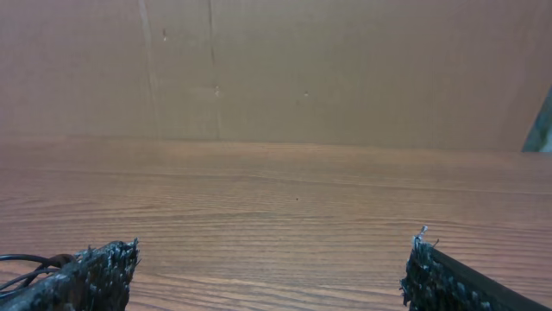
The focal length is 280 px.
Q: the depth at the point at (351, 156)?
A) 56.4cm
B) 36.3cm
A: A)
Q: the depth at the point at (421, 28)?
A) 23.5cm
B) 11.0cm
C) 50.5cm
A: C)
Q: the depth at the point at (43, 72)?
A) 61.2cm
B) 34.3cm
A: A)
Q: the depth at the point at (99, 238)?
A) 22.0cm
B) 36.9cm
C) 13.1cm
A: B)
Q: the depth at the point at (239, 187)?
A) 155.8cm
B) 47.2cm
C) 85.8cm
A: B)
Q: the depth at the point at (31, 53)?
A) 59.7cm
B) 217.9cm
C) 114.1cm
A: A)
